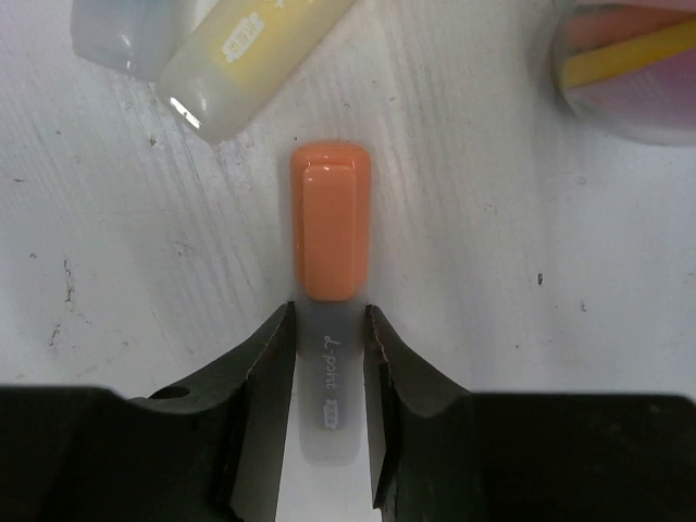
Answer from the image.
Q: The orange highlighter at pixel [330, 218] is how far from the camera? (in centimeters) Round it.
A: 12
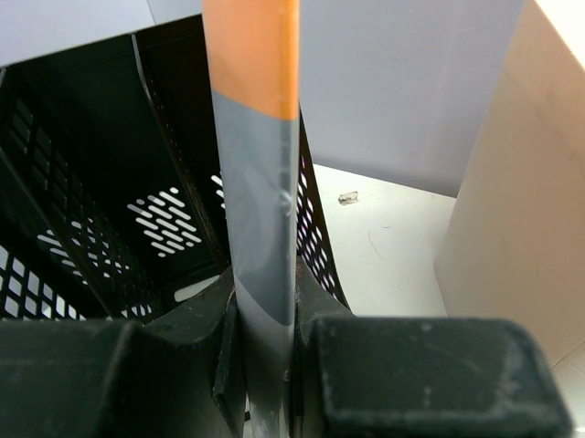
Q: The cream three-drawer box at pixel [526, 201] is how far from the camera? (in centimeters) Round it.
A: 21
